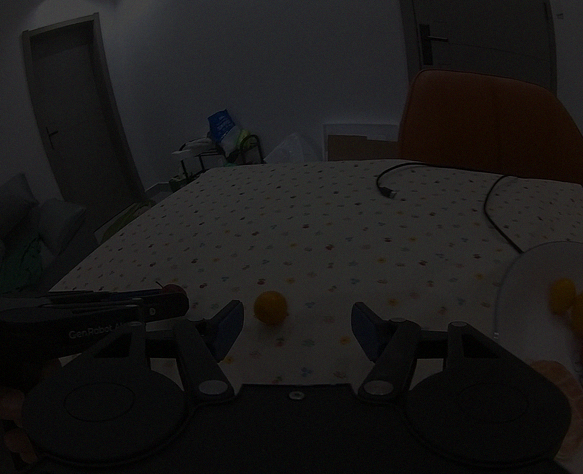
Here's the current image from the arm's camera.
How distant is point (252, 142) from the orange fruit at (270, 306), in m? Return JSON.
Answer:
{"answer_m": 1.765}
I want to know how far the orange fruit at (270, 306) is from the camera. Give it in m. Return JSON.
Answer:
{"answer_m": 0.192}
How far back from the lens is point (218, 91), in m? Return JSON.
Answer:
{"answer_m": 1.753}
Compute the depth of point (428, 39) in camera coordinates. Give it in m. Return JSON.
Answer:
{"answer_m": 1.051}
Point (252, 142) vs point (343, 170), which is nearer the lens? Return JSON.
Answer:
{"answer": "point (343, 170)"}
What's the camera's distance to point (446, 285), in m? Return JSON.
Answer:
{"answer_m": 0.197}
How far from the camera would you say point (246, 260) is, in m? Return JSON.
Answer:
{"answer_m": 0.273}
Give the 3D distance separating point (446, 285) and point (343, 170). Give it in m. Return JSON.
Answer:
{"answer_m": 0.267}
